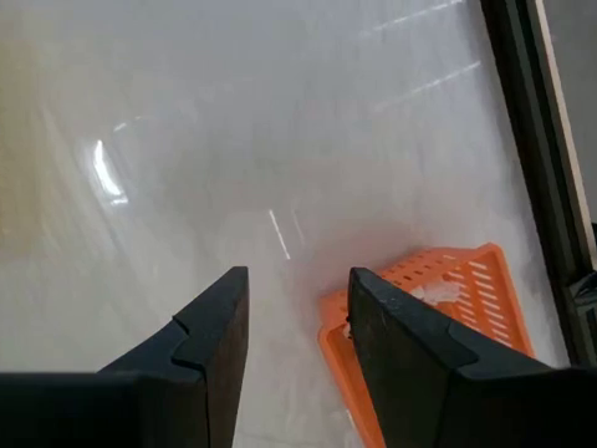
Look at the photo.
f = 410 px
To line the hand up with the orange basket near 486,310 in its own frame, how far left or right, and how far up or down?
Move 12.6 centimetres to the right and 8.5 centimetres down.
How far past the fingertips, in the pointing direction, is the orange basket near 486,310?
12.3 centimetres along the approach axis.
